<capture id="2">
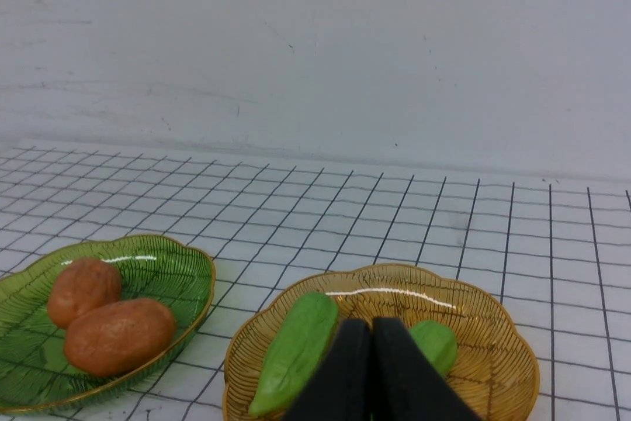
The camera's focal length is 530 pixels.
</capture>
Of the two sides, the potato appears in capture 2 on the left.
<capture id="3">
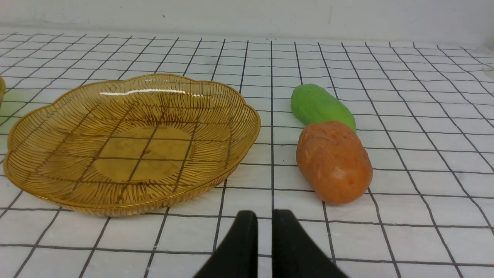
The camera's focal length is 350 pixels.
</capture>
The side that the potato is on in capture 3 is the right.
